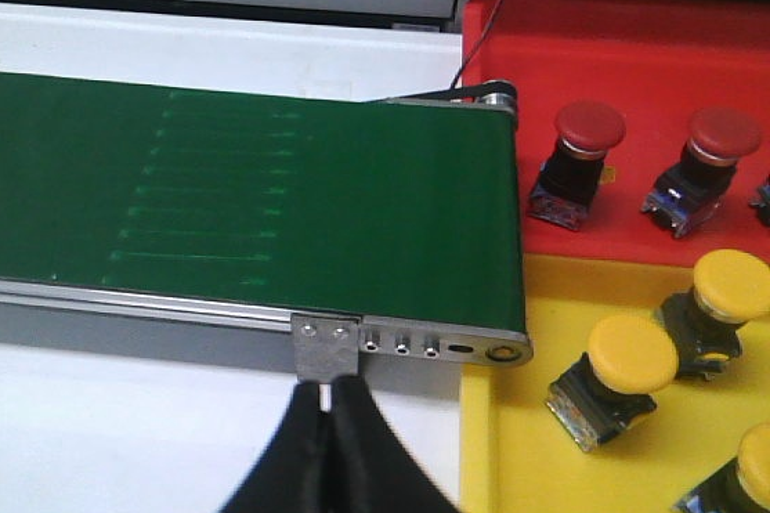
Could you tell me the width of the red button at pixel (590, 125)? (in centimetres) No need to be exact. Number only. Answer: 4
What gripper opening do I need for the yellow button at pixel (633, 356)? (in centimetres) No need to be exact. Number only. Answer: 4
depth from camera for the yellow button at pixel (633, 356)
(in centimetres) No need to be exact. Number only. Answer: 29
